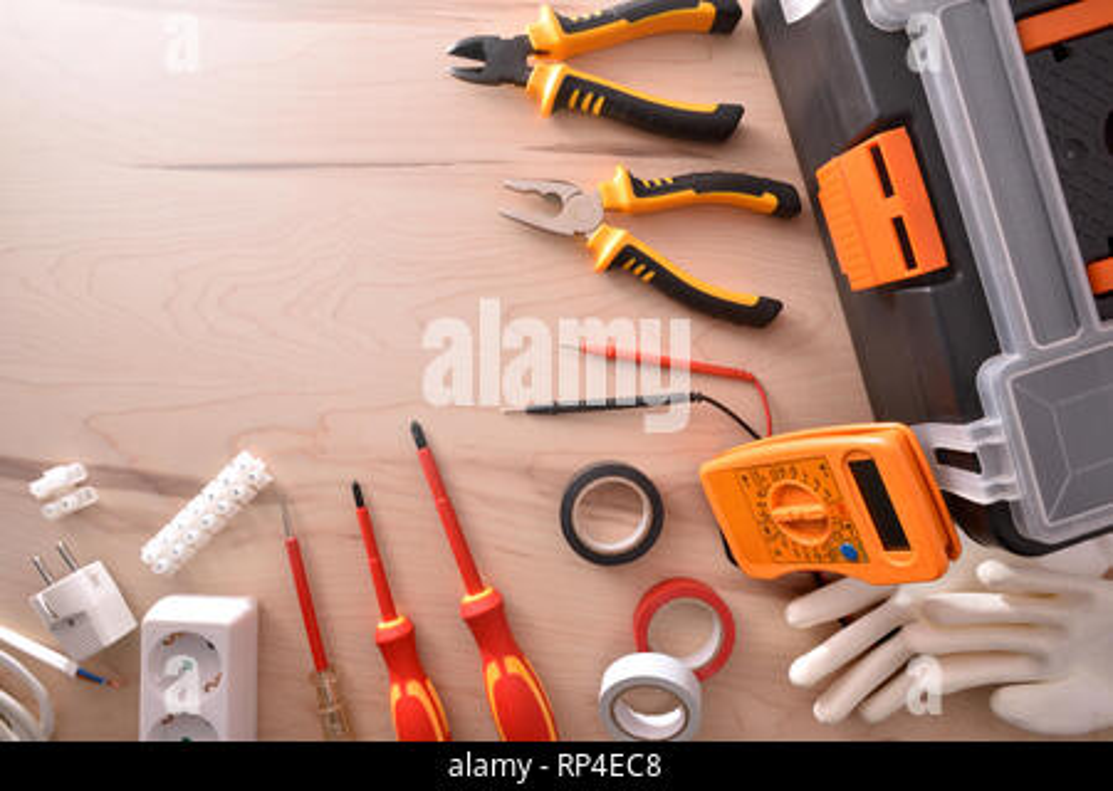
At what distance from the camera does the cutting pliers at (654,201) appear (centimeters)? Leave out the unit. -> 49.7
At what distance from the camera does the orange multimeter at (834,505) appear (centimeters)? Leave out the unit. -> 43.8
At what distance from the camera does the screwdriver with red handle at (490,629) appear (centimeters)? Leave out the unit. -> 50.2
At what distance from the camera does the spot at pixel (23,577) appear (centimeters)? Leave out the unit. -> 52.9
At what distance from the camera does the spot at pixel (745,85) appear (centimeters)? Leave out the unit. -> 51.6
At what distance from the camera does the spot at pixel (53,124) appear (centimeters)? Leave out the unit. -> 52.9
